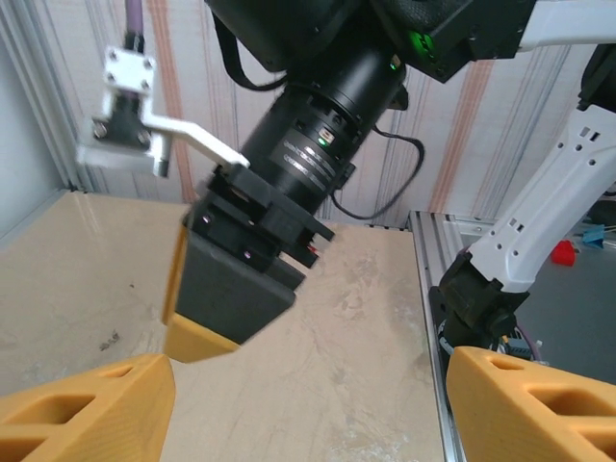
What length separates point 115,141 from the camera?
0.17 m

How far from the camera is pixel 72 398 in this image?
7.1 cm

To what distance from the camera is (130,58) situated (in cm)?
16.2

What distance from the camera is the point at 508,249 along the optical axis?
402 mm

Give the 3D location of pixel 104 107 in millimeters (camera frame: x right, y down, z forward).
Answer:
(-89, -54, 165)

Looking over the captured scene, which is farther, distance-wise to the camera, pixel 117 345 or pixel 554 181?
pixel 117 345

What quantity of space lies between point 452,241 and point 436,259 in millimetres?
67

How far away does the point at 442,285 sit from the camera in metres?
0.47

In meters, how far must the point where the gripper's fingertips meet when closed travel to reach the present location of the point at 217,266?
0.09

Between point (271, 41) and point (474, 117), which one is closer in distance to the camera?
point (271, 41)

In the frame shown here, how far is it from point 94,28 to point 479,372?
0.77 m

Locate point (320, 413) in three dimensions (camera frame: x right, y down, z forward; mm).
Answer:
(20, 219, 443)

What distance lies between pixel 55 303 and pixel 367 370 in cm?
46.0

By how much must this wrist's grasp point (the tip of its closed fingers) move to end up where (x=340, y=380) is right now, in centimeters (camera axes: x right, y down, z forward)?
(4.5, 16.0, 38.3)

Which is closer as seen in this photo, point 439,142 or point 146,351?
point 146,351

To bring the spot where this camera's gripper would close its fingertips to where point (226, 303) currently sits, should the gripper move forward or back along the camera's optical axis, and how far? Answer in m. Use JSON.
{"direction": "forward", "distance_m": 0.080}

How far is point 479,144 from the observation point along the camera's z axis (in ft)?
2.20

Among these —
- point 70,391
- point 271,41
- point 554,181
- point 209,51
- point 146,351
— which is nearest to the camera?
point 70,391

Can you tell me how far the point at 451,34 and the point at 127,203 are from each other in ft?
2.34

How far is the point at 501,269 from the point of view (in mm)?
407

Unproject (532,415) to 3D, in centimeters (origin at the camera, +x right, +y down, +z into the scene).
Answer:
(3.7, 3.0, 6.0)

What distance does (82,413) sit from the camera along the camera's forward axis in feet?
0.21

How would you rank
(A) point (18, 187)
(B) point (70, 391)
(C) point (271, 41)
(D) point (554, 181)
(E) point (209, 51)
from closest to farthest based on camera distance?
1. (B) point (70, 391)
2. (C) point (271, 41)
3. (D) point (554, 181)
4. (E) point (209, 51)
5. (A) point (18, 187)

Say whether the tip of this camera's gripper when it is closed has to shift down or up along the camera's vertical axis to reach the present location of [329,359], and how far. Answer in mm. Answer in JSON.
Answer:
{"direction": "down", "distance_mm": 140}

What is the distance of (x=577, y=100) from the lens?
605 millimetres

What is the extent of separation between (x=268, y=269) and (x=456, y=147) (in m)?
0.60
